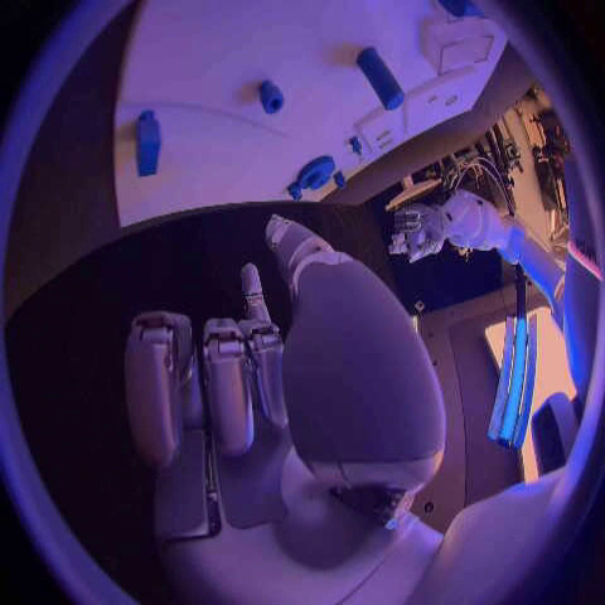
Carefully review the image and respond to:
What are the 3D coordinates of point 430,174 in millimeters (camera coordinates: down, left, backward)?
(-912, -1180, -1084)

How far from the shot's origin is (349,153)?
8.92 inches

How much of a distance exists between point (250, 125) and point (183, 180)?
0.07 metres

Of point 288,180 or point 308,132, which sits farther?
point 288,180

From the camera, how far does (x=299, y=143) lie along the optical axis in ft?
0.52

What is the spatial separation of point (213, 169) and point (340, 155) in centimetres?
19.3

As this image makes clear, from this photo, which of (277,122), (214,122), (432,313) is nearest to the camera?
(214,122)

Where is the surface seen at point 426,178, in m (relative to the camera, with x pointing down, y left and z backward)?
(-0.895, -1.158, -1.122)

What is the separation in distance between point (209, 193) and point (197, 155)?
2.39 inches

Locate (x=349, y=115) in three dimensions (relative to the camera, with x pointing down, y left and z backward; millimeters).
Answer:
(-164, -56, -139)

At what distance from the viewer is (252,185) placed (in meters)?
0.20

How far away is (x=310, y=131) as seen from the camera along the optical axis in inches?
5.72

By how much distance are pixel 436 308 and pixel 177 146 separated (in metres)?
3.44

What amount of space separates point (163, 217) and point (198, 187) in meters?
0.05

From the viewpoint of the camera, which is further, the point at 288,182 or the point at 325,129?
the point at 288,182

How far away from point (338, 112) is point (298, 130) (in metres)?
0.04

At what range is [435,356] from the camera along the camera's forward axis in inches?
81.49

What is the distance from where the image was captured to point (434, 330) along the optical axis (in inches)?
90.24

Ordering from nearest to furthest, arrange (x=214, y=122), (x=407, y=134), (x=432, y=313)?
(x=214, y=122)
(x=407, y=134)
(x=432, y=313)

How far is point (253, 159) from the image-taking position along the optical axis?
150 millimetres

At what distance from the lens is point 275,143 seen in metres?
0.14

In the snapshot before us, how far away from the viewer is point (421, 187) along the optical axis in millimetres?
1158

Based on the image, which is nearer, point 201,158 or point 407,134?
point 201,158
